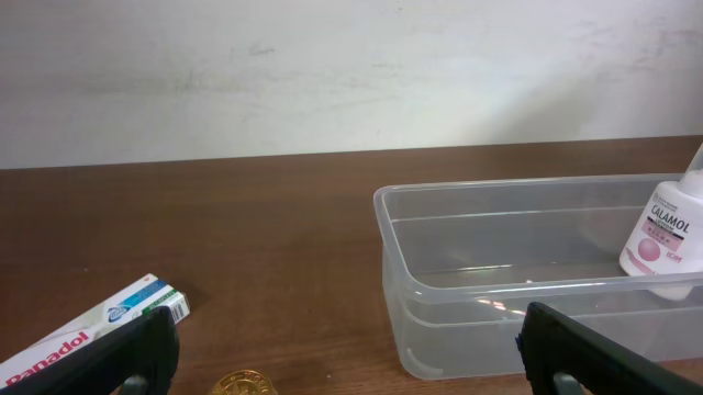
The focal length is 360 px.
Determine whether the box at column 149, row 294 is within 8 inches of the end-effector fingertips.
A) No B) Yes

A

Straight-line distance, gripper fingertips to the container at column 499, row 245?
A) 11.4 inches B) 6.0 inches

A

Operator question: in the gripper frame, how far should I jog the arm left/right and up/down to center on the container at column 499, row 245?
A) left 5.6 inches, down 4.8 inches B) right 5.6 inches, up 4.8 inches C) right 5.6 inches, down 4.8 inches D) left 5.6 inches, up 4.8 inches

C

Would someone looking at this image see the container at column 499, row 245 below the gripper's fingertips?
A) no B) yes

A

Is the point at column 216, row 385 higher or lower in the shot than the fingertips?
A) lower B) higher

A

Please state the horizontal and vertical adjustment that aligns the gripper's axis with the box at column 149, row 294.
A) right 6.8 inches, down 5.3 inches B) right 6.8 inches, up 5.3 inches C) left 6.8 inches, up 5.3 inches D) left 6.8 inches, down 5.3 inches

D

